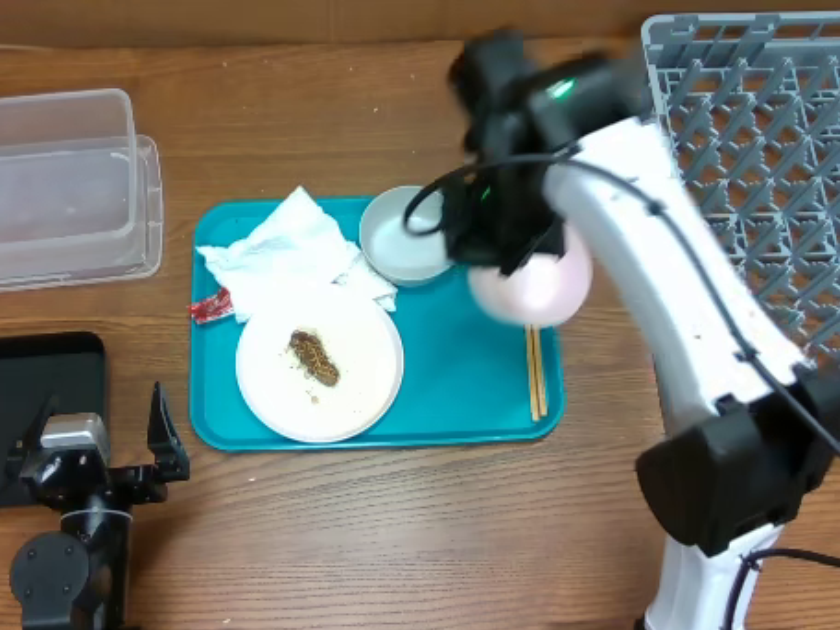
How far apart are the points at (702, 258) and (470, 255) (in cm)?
22.7
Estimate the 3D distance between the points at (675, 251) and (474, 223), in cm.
22.1
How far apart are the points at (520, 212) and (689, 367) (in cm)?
19.7
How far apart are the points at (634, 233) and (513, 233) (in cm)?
17.3
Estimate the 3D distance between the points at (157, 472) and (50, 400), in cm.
12.0
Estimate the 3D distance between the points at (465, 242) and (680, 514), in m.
0.27
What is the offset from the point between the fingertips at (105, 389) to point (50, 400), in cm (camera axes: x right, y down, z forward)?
-4.8, 1.0, -0.7
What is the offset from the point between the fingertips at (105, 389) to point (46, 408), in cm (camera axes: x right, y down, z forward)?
-4.8, 1.5, -1.6
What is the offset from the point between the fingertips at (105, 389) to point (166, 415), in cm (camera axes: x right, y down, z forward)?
5.7, 2.2, -1.0
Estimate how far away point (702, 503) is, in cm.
47.4
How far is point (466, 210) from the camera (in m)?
0.68
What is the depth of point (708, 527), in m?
0.49
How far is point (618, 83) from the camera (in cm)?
50.6
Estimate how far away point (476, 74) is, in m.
0.60
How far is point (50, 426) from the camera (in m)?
0.76
